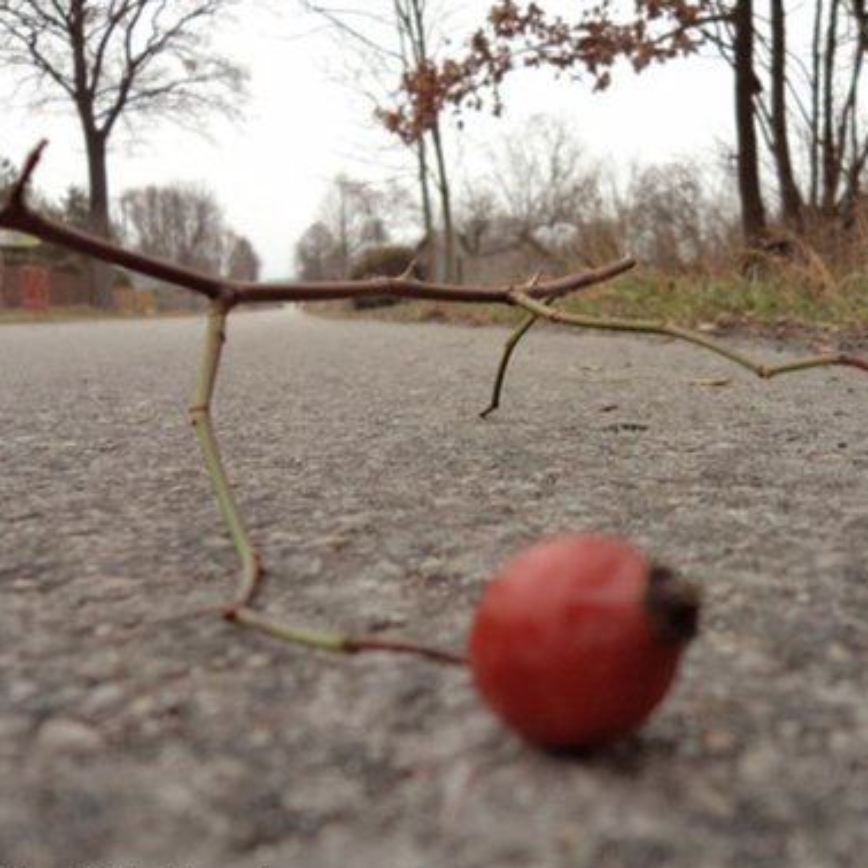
the rose hip stem at (683, 336) → the red object by roadside at (579, 639) length: 4 cm.
the green stem at (217, 465) vs the red object by roadside at (579, 639) farther: The green stem.
